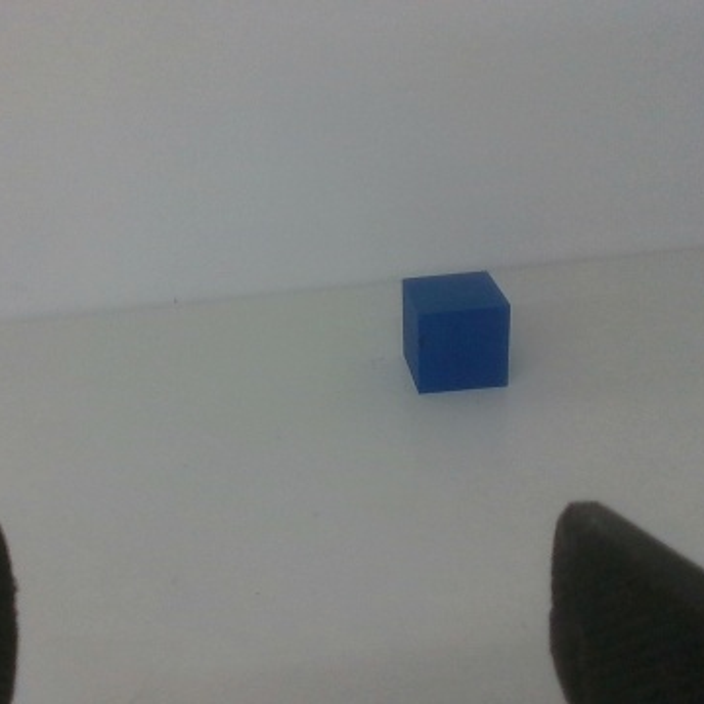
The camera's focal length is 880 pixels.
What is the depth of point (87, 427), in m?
0.500
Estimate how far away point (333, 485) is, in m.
0.427
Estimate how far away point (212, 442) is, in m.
0.472
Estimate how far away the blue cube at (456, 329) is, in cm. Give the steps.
Physical span ≈ 6.7 cm
Edges: (452, 274), (462, 387)
Span in pixels = sqrt((462 - 452)^2 + (387 - 274)^2) = 113 px
Depth = focal length * physical span / span in pixels = 880 * 6.7 / 113 = 52.2 cm
